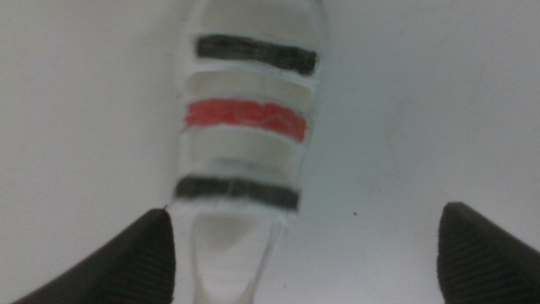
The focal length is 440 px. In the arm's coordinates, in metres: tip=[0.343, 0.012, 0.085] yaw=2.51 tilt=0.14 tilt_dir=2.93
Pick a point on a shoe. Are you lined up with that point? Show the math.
Shoe: pixel (248, 121)
Where the gripper would land: (288, 185)
Error right in the picture ≈ -0.013 m
Error up in the picture ≈ 0.024 m
Picture right, in the arm's axes = (cos(yaw), sin(yaw)) = (cos(2.51), sin(2.51)) = (-0.807, 0.590)
Picture up, in the arm's axes = (-sin(yaw), cos(yaw)) = (-0.590, -0.807)
Move = error right · picture right + error up · picture up = -0.013 · (-0.807, 0.590) + 0.024 · (-0.590, -0.807) = (-0.004, -0.027) m
Target = tip + move = (0.343, 0.012) + (-0.004, -0.027) = (0.339, -0.015) m
Distance to move = √((-0.004)² + (-0.027)²) = 0.027 m
Lined up (within 0.02 m)? 0.027 ≥ 0.02, so no
